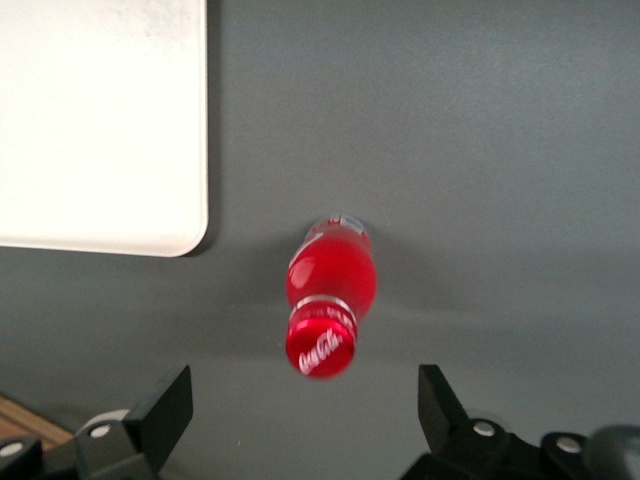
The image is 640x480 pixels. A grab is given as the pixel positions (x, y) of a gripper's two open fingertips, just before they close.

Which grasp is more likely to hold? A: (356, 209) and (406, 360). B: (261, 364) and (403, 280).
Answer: B

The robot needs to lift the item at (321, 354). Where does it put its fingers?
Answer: [[271, 297], [379, 307]]

